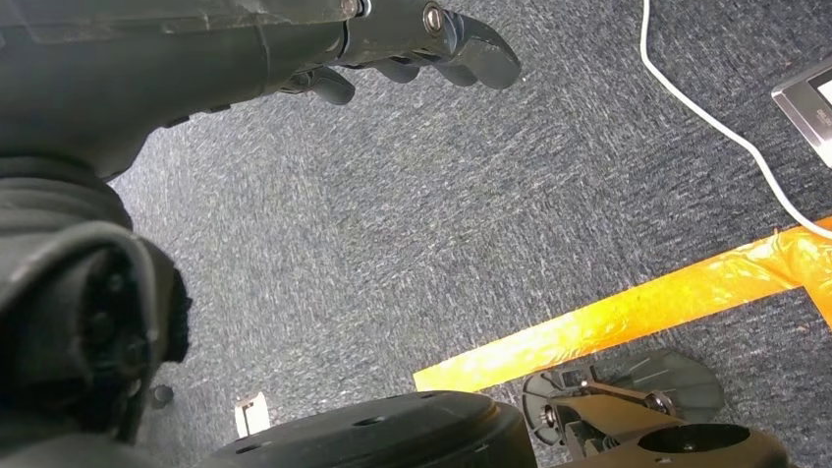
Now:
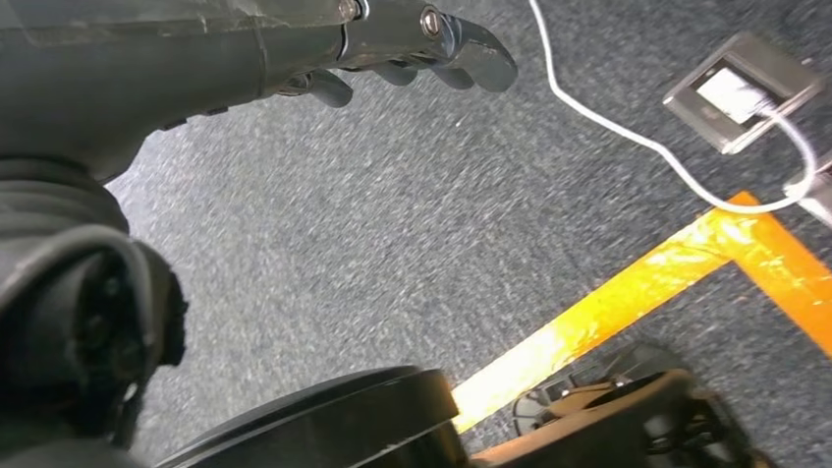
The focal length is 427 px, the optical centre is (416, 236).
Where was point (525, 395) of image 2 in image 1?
[539, 374]
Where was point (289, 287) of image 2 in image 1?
[317, 217]
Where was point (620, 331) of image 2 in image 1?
[654, 333]
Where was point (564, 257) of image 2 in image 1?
[611, 244]
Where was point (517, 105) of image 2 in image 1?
[595, 69]
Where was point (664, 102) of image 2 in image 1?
[772, 95]
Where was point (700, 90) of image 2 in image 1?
[821, 89]
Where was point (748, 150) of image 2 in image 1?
out of view
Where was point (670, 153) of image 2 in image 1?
[761, 156]
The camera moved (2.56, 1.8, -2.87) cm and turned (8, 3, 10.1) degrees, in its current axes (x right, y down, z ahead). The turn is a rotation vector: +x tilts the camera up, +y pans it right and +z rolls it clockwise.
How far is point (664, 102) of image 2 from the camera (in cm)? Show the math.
Match in image 1: (772, 95)
Lens distortion: small
Corrected for the turn = (772, 95) rotated by (-8, -3, -10.1) degrees = (699, 110)
Parallax in x = 699 - 664 = 35 px
Pixels from centre = 699 - 416 = 283 px
Depth = (focal length · move right - pixels from centre · move ahead) / parallax = (427 · 2.56 - 283 · (-2.87)) / 35 = (1093.12 - (-812.21)) / 35 = 1905.33 / 35 = 54.4 cm
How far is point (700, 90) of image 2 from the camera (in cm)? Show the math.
Match in image 1: (821, 89)
Lens distortion: small
Corrected for the turn = (821, 89) rotated by (-8, -3, -10.1) degrees = (740, 98)
Parallax in x = 740 - 700 = 40 px
Pixels from centre = 740 - 416 = 324 px
Depth = (focal length · move right - pixels from centre · move ahead) / parallax = (427 · 2.56 - 324 · (-2.87)) / 40 = (1093.12 - (-929.88)) / 40 = 2023 / 40 = 50.6 cm
